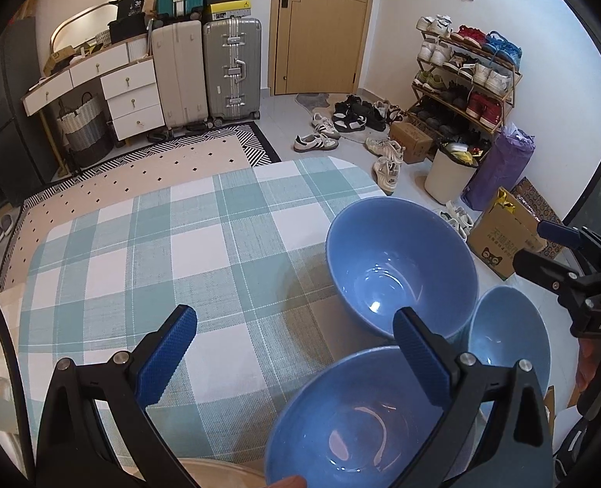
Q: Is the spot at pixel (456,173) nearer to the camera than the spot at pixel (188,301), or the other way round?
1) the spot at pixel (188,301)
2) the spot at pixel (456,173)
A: 1
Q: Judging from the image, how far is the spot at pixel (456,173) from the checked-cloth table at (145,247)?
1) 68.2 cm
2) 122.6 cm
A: 2
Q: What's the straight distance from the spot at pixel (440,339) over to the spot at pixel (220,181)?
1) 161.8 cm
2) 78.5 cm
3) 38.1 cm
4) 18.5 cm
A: 3
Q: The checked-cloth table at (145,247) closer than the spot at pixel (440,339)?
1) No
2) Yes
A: 1
